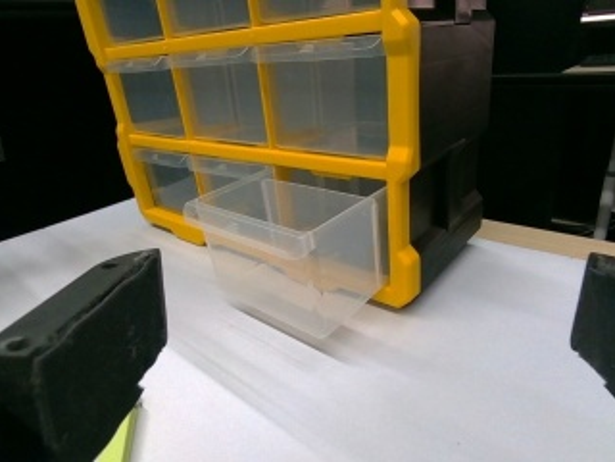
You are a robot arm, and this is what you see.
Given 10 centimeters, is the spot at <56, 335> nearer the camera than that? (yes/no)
yes
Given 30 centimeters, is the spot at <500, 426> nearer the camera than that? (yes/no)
yes
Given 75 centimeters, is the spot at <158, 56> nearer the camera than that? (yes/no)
yes
